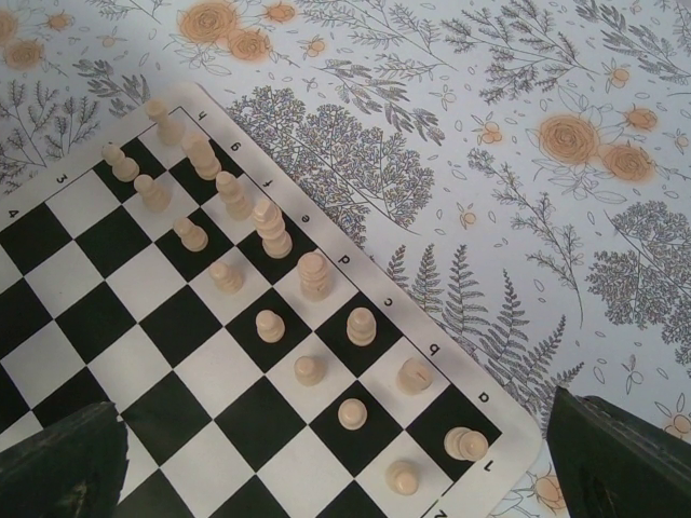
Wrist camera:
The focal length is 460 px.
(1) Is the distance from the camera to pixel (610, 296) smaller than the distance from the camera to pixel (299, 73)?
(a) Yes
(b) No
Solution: a
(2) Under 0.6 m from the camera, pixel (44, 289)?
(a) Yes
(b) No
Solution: a
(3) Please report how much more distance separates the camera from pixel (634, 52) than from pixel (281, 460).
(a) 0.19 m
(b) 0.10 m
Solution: b
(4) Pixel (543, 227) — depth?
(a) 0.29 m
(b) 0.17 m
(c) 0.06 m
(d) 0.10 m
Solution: a
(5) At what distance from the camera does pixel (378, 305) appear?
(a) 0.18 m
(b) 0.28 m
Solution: b
